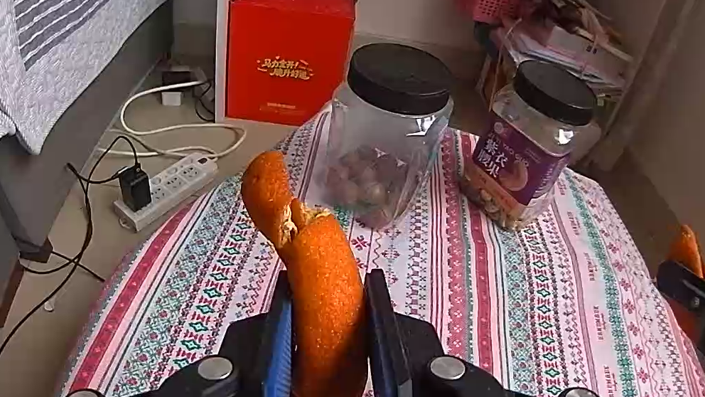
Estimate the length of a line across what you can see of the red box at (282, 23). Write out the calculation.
Physical size ≈ 26.4 cm
Opposite edges: (227, 18), (354, 31)
Size in pixels = √((354 − 227)² + (31 − 18)²) = 128 px
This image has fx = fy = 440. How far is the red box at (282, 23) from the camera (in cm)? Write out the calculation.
Depth = focal length × physical size / size in pixels = 440 × 26.4 / 128 = 90.8 cm
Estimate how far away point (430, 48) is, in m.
1.27
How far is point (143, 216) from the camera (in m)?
0.71
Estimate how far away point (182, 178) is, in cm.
78.6
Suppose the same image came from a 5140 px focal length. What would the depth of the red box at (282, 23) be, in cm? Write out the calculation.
Depth = focal length × physical size / size in pixels = 5140 × 26.4 / 128 = 1060.1 cm
